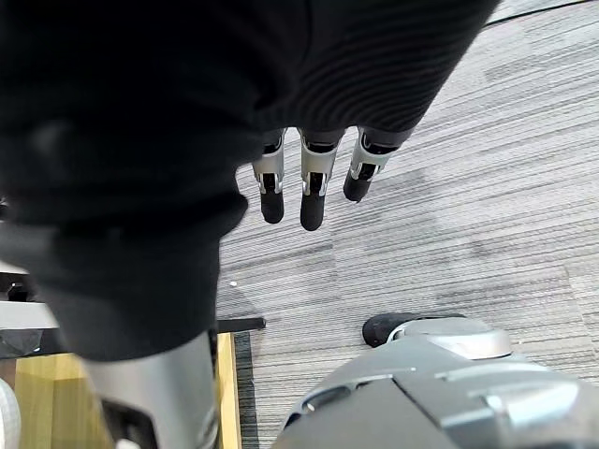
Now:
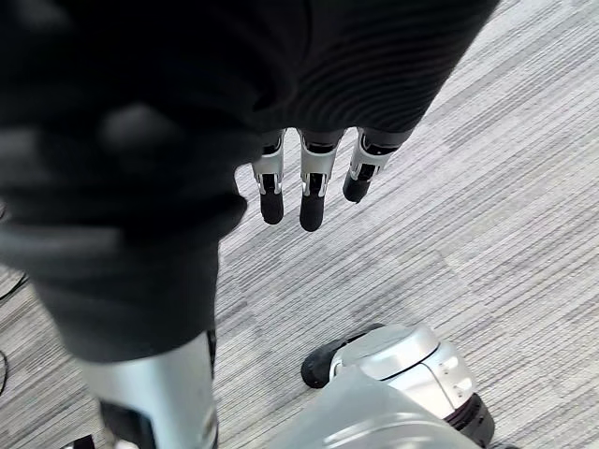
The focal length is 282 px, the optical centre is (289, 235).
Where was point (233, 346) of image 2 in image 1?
[305, 280]
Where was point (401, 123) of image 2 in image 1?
on the gripper
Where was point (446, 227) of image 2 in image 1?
[587, 247]
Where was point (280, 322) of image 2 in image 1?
[358, 275]
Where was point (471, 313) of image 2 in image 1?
[571, 344]
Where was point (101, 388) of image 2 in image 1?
on the gripper
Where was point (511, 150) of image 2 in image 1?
out of view
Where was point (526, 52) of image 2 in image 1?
out of view
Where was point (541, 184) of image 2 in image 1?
out of view
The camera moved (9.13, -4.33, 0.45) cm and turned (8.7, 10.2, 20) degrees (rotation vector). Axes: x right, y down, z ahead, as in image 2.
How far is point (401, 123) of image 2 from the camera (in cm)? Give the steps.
In image 1: it moves with the camera, so can't triangulate
Depth ≈ 8.6 cm
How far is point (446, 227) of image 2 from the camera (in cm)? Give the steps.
In image 1: (587, 247)
Lens distortion: too large to triangulate
Depth ≈ 51.0 cm
